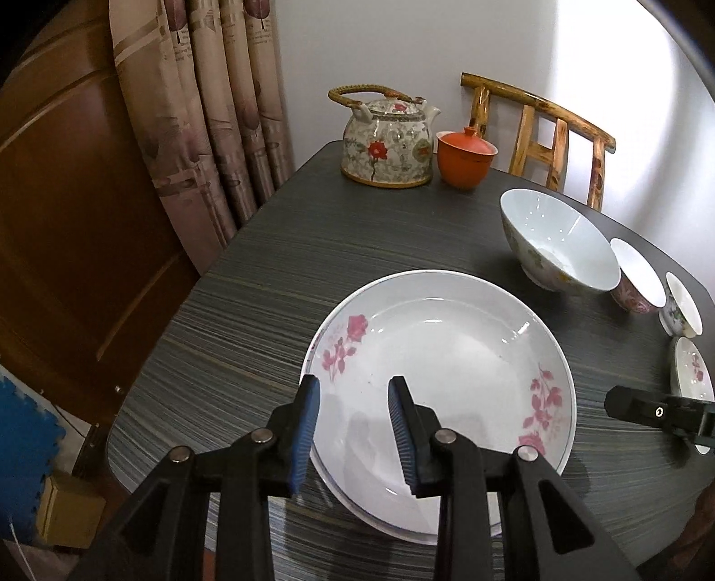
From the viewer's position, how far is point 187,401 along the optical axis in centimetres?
16.0

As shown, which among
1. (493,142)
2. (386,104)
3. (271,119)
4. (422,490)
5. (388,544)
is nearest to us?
(422,490)

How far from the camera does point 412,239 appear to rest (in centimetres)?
27.8

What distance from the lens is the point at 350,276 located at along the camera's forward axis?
0.241 m

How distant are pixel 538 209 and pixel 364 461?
308 mm

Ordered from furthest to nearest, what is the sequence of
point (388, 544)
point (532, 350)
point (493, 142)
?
point (493, 142) → point (532, 350) → point (388, 544)

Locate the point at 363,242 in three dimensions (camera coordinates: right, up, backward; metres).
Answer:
(0.006, 0.048, -0.272)

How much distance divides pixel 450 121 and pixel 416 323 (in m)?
0.587

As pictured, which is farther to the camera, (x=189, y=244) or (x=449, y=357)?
(x=189, y=244)

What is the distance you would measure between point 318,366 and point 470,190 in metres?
0.339

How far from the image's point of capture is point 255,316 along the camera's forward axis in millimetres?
211

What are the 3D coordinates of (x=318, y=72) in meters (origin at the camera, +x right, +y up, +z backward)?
(-0.099, 0.579, -0.555)

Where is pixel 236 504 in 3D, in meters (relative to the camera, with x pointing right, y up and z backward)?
(-0.028, -0.049, -0.045)

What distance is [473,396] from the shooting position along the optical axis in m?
0.161

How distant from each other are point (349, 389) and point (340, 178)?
30.3 cm

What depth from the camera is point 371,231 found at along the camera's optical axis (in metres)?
0.285

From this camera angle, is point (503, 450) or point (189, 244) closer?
point (503, 450)

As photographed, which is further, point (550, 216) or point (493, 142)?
point (493, 142)

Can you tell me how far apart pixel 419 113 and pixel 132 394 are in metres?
0.439

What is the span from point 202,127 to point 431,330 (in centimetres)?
63.2

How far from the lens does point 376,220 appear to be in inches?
11.73

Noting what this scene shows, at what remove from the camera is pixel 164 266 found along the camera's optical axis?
0.674 meters

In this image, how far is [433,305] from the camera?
0.197 meters
